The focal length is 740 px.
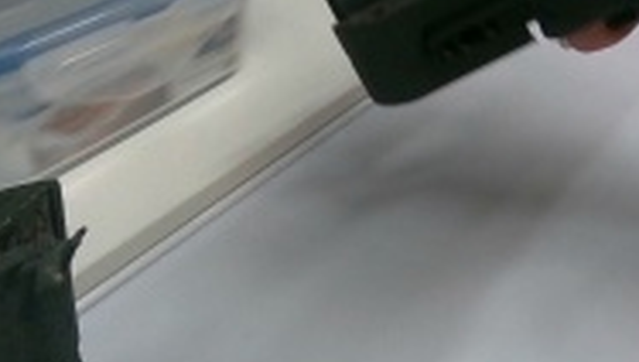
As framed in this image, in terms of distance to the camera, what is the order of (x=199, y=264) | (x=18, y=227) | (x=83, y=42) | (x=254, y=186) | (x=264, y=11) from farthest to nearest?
(x=264, y=11)
(x=254, y=186)
(x=199, y=264)
(x=83, y=42)
(x=18, y=227)

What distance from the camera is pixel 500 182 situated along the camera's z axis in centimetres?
26.9

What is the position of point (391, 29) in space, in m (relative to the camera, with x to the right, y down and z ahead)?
(0.016, -0.034, 0.164)

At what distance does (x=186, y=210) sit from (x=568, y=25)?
128 millimetres

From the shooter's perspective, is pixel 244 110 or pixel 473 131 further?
pixel 473 131

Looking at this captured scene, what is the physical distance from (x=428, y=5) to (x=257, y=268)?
0.333 ft

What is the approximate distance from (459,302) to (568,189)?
0.076m

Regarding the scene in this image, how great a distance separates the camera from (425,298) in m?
0.223

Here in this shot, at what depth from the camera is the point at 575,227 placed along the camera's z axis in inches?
10.03

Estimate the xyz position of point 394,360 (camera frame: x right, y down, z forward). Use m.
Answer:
(0.021, 0.050, 0.205)

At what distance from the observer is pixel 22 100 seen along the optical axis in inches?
7.73

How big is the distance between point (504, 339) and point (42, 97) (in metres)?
0.145

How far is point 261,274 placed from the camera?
0.737 feet

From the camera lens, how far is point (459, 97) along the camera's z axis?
0.310 m

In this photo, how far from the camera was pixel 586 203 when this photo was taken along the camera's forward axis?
0.265m

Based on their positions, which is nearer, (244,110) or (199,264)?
(199,264)

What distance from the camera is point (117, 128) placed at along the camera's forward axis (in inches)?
9.30

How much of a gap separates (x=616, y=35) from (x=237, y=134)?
13.2 cm

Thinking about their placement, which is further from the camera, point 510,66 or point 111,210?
point 510,66

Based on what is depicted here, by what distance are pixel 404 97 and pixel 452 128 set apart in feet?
0.404

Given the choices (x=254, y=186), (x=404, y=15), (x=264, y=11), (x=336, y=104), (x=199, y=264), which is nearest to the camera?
(x=404, y=15)

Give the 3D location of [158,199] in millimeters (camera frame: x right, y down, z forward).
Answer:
(-48, 6, 225)

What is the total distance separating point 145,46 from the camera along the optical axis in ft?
0.728
